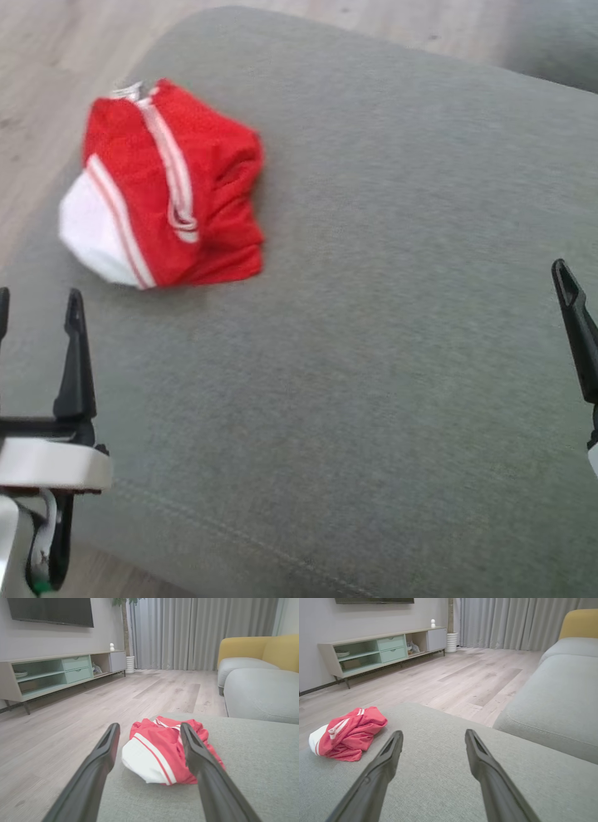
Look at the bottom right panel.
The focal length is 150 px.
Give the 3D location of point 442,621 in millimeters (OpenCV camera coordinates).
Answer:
(-140, -1793, 3255)

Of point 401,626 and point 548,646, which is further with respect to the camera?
point 548,646

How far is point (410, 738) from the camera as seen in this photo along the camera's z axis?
372 millimetres

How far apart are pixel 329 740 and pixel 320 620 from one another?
6.811 ft

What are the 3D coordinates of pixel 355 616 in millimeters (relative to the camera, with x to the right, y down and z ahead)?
(-1194, -1209, 1917)

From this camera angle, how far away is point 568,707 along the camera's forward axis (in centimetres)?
52.8

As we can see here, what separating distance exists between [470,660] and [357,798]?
2810mm

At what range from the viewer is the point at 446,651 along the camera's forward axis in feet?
10.996

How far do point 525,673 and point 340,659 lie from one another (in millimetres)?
2166

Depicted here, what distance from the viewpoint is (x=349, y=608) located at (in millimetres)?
1843

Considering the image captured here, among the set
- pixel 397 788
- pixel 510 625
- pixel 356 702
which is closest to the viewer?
pixel 397 788

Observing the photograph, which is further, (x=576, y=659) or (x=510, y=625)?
(x=510, y=625)

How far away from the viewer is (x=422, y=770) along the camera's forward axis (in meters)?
0.284

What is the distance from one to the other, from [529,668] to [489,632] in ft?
5.828

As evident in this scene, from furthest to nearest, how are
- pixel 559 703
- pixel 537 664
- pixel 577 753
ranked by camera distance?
pixel 537 664
pixel 559 703
pixel 577 753

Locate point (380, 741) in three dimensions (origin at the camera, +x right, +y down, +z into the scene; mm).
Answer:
(-171, 80, 367)

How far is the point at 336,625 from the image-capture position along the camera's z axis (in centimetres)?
176.8

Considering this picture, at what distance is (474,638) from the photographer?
12.299 feet

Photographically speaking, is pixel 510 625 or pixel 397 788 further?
pixel 510 625

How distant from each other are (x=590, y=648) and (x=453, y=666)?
1.521 m

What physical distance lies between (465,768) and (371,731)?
0.787ft

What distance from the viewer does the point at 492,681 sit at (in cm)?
178.7

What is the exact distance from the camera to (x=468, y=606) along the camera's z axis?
3.559m
